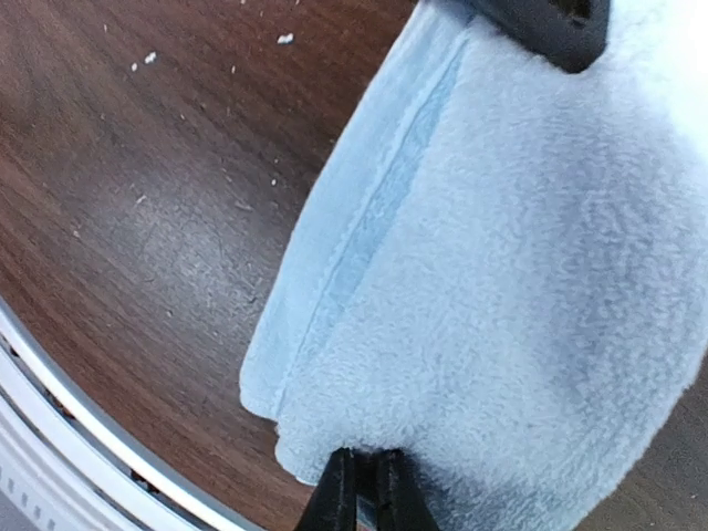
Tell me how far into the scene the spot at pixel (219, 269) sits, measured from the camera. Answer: 4.5 inches
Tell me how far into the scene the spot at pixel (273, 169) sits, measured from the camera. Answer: 4.3 inches
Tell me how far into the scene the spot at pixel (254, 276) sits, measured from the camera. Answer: 4.5 inches
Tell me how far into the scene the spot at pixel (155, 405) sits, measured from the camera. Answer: 4.7 inches
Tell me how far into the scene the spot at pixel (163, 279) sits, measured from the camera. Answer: 4.5 inches
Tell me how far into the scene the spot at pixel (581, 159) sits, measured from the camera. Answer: 3.2 inches
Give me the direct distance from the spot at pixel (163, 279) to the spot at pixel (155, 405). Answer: 1.9 inches
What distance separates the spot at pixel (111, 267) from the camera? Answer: 4.5 inches
